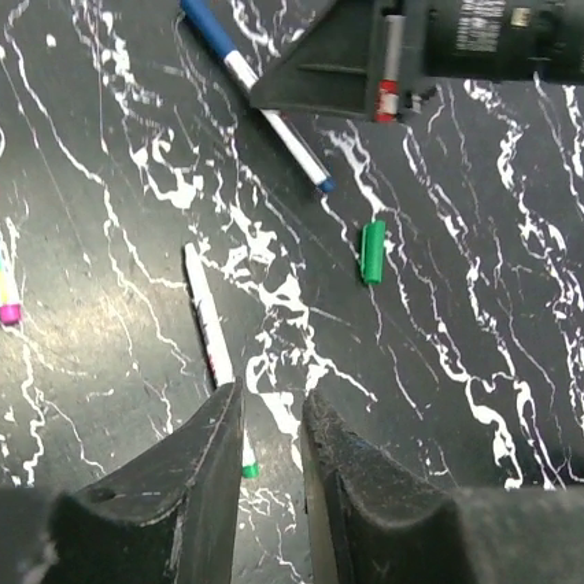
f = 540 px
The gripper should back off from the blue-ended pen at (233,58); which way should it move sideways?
Right
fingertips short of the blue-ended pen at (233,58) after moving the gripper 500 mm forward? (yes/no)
No
